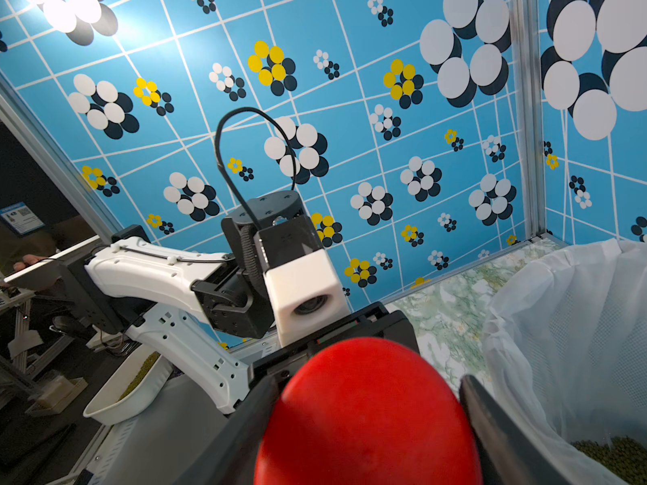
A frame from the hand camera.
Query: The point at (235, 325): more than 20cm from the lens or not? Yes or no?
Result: Yes.
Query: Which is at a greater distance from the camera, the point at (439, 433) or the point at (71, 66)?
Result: The point at (71, 66).
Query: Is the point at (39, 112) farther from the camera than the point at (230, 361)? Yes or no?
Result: Yes.
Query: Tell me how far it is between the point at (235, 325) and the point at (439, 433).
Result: 25.2cm.
